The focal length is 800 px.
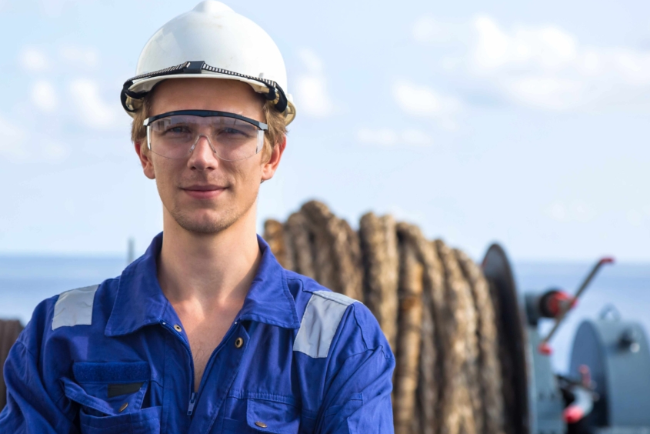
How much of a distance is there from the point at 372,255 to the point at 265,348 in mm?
1829

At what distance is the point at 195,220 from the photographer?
2.04 metres

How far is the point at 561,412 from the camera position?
3.86 metres

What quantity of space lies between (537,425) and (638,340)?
79cm

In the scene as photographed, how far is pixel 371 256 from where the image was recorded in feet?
12.5

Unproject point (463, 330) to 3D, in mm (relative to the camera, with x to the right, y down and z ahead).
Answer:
(660, 541, 3792)

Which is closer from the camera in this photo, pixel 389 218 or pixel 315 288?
pixel 315 288

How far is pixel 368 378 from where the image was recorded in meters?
2.01

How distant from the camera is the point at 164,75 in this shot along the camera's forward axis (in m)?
2.05

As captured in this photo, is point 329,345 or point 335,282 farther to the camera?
point 335,282

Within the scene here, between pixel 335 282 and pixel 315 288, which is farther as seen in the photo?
pixel 335 282

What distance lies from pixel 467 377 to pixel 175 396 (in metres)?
2.17

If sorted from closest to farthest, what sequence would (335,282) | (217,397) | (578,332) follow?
(217,397)
(335,282)
(578,332)

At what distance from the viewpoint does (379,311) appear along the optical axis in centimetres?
367

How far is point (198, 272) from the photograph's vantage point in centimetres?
213

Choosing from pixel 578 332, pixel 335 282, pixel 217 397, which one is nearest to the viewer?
pixel 217 397

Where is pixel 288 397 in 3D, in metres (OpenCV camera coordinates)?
(-0.09, 0.45, 1.96)

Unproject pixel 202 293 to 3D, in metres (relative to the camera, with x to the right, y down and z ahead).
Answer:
(-0.33, 0.21, 2.14)

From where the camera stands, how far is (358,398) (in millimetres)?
1946

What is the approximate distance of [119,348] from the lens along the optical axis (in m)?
2.00

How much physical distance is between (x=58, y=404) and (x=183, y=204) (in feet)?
1.92

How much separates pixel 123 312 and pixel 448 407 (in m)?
2.07

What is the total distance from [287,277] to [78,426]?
673 mm
